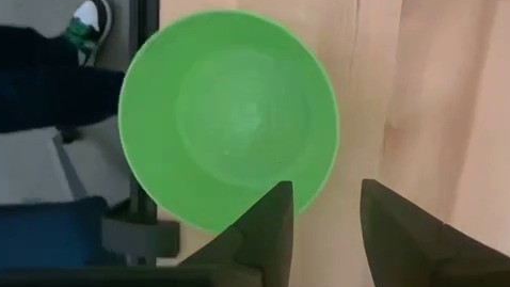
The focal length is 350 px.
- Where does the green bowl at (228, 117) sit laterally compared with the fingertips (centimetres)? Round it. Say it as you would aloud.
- five centimetres left
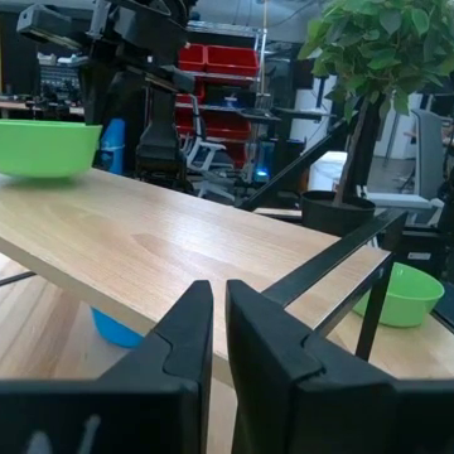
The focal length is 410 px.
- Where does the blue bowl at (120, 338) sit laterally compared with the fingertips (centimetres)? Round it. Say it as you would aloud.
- eight centimetres left
